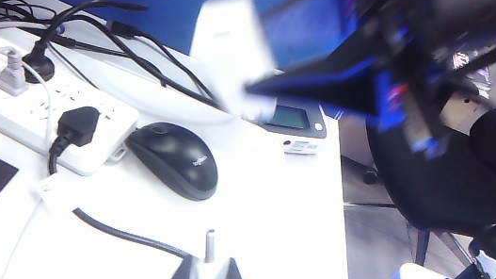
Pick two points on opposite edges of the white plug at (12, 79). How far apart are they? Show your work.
Actual size ≈ 3.4 cm
Edges: (6, 91), (22, 61)
Size in pixels = sqrt((22 - 6)^2 + (91 - 61)^2) = 34 px
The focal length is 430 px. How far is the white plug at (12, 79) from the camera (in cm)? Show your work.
Distance from the camera = focal length * actual size / size in pixels = 430 * 3.4 / 34 = 43.0 cm
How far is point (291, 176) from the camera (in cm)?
60.3
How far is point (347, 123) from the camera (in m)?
1.74
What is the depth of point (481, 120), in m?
1.58
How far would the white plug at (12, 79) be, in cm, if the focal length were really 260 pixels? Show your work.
Distance from the camera = focal length * actual size / size in pixels = 260 * 3.4 / 34 = 26.0 cm
